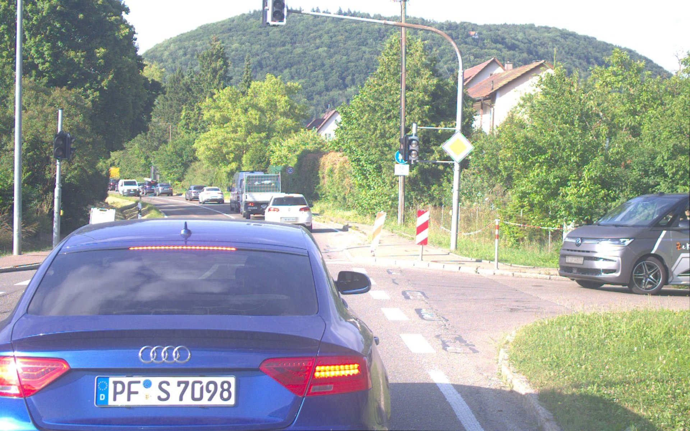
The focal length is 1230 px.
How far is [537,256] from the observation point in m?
29.9

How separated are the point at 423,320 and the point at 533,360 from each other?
464 cm

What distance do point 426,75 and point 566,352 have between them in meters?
43.4

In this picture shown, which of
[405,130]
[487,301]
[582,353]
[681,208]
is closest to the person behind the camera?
[582,353]

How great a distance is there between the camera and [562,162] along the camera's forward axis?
2846cm

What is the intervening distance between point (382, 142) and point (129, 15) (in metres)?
25.7

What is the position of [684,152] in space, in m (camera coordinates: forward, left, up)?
(26.43, -7.34, 1.25)

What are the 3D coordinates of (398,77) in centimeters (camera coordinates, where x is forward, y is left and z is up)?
(5423, -243, 586)

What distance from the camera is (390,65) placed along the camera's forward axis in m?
54.7

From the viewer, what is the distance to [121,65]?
70.6 m

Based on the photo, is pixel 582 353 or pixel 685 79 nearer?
pixel 582 353

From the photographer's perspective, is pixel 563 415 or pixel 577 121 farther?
pixel 577 121

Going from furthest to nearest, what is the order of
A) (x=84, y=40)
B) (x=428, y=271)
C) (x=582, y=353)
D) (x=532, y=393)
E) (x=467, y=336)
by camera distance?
(x=84, y=40)
(x=428, y=271)
(x=467, y=336)
(x=582, y=353)
(x=532, y=393)

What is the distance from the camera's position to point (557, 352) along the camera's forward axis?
1102 centimetres

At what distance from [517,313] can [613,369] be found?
6381 millimetres

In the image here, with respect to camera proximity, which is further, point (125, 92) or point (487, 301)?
point (125, 92)

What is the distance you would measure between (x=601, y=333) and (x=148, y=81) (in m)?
63.1

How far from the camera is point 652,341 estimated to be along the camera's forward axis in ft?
40.9

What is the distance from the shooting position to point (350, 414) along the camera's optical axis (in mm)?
4612

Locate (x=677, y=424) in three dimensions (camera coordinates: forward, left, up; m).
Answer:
(8.05, -2.19, -1.39)

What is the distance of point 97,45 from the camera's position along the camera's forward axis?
70001 mm

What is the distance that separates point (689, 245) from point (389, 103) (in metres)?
32.4

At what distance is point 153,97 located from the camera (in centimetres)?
7391
